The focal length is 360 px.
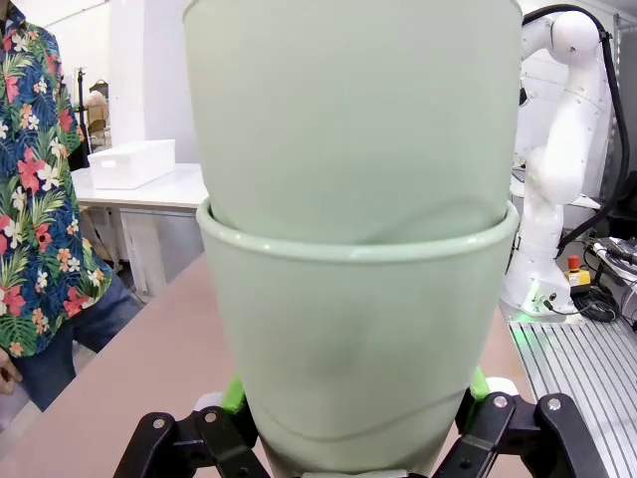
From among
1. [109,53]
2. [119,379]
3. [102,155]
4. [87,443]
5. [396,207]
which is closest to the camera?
[396,207]

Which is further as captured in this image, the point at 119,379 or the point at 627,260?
the point at 627,260

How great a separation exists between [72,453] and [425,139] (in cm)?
44.4

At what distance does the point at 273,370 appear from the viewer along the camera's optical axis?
0.082 m

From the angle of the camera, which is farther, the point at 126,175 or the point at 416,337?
the point at 126,175

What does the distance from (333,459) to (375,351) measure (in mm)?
43

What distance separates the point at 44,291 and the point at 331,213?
0.702 m

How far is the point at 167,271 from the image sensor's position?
2.079 m

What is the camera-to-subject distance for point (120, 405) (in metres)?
0.363

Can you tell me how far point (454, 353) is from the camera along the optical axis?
0.078 meters

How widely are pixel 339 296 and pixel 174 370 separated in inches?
17.41

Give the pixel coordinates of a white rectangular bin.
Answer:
(130, 162)

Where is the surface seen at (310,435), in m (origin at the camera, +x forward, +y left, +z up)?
(0.088, 0.003, -0.051)

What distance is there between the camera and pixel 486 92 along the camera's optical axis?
0.057 m

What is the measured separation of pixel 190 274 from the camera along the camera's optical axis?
2.199 ft

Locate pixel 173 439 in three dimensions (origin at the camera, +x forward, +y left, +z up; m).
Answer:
(0.086, 0.041, -0.054)

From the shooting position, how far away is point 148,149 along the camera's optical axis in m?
1.352

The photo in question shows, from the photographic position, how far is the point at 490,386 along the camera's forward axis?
10.2 cm

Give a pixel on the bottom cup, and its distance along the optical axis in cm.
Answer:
[358,349], 7.2 cm
